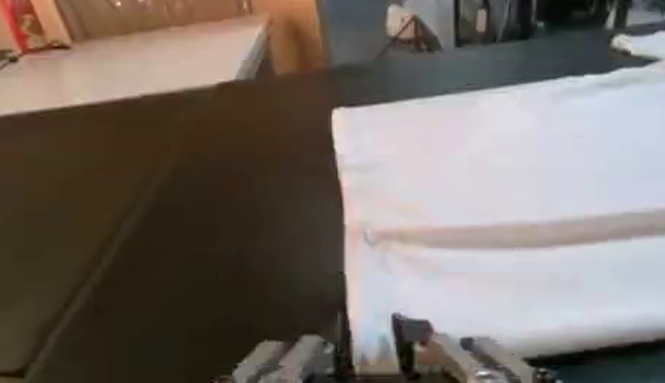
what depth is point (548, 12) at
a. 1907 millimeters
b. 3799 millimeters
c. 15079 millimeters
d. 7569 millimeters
b.
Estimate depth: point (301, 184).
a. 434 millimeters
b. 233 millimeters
a.
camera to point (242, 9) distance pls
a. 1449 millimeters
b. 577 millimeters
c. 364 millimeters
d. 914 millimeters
a.
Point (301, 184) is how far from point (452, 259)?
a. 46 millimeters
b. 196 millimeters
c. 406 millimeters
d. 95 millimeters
b.
